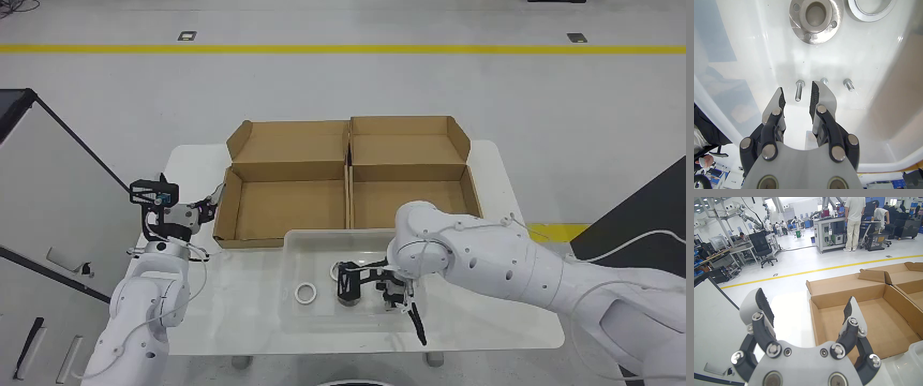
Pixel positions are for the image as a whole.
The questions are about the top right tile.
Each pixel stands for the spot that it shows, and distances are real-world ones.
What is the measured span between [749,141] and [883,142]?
0.558 feet

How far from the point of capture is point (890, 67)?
124 millimetres

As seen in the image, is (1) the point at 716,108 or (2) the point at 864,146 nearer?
(1) the point at 716,108

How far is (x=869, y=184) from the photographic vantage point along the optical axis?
4643 millimetres

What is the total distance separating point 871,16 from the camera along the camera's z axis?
0.083 meters

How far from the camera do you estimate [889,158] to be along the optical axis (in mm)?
119

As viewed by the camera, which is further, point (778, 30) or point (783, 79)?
point (783, 79)

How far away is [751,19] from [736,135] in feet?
0.425

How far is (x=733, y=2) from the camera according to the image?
0.287 feet

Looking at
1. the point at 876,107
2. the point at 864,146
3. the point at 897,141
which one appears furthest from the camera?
the point at 876,107

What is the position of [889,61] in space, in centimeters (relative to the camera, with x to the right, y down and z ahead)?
(11.0, -4.5, 12.1)

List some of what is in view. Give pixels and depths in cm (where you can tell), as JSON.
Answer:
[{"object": "metal ring", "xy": [871, 4]}, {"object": "white bin", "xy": [880, 98], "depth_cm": 15.0}, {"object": "metal flange", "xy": [816, 16], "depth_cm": 9.0}, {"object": "steel bolt", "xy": [799, 85], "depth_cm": 14.2}]

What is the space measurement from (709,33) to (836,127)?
200mm

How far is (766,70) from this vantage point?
0.142 m

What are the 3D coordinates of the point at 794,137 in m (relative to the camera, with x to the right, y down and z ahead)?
(-0.046, 0.130, 0.283)

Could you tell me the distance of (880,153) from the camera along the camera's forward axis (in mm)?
126

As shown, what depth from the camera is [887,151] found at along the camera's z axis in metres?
0.125

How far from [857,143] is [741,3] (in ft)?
0.591
